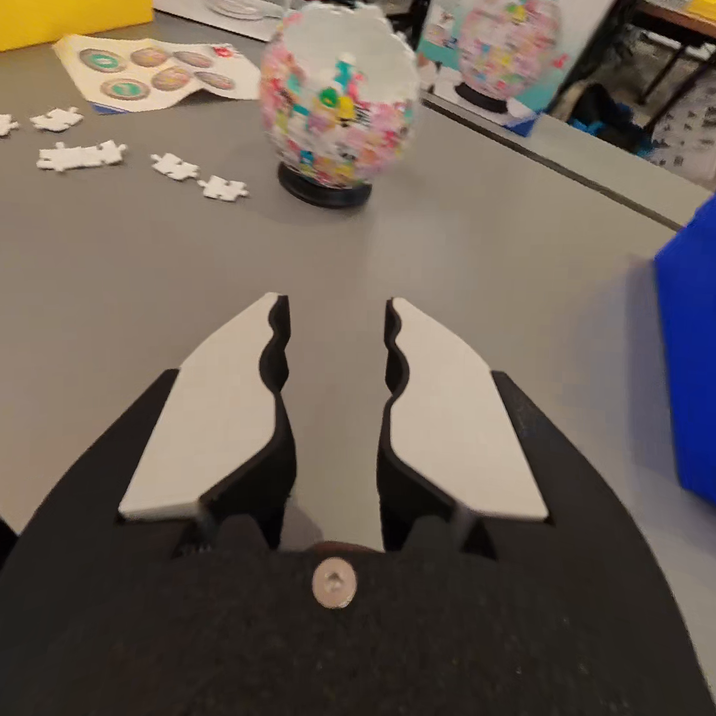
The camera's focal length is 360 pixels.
Please report the distance between the lens and the spot at (x=398, y=336). Give it in cm. -> 10.4cm.
I want to know how far the spot at (x=512, y=317) is from the camera. Give it in cm. -> 29.5cm.
Need to know the nearer one: the spot at (x=315, y=191) or the spot at (x=199, y=48). -> The spot at (x=315, y=191).
Say which is nearer to the lens: the spot at (x=29, y=97) or the spot at (x=197, y=454). -> The spot at (x=197, y=454).
i need the depth for the spot at (x=396, y=202)
Give it in cm. -> 34.4cm.
For the log: distance between the spot at (x=396, y=202) and the spot at (x=197, y=454) (cm)? -> 32.8cm.
